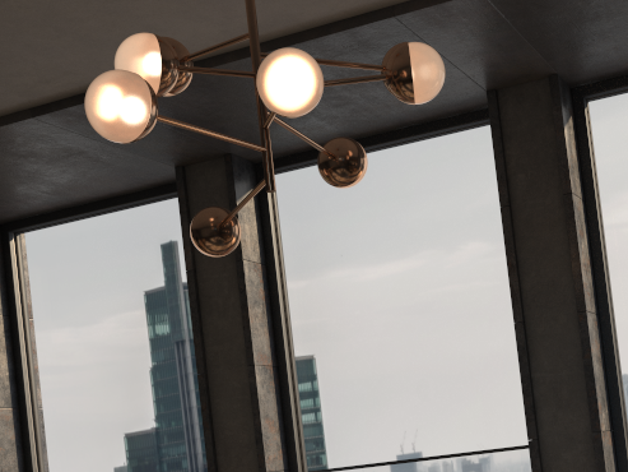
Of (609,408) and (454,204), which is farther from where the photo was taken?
(454,204)

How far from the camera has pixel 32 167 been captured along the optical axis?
6.52m

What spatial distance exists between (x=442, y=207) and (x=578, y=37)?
52.1 inches

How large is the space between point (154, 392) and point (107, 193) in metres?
1.24

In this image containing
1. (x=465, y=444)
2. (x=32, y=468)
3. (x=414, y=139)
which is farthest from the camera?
(x=32, y=468)

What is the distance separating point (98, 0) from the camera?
15.3 feet

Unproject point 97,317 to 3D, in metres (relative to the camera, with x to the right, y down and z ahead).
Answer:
(-1.35, 0.52, 7.25)

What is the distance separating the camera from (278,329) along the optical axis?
21.6ft

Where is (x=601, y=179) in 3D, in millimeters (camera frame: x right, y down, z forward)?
(1495, -301, 5856)

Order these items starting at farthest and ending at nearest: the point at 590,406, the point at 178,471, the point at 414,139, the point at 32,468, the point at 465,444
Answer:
1. the point at 32,468
2. the point at 178,471
3. the point at 414,139
4. the point at 465,444
5. the point at 590,406

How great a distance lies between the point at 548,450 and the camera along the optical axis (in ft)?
18.1

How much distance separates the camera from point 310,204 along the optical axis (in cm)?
664

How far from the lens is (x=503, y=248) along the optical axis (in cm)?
605

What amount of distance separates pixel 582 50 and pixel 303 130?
5.26 feet

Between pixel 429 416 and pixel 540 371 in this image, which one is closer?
pixel 540 371

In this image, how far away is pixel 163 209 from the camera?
7117 mm

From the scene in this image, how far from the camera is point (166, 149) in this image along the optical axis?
642 cm

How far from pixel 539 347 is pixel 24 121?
2744mm

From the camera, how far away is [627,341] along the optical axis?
18.6 ft

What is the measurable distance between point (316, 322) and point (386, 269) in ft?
1.72

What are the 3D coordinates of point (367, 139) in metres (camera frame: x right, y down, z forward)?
(0.31, -0.53, 6.48)

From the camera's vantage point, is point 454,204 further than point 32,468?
No

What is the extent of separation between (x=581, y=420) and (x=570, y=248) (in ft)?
2.82
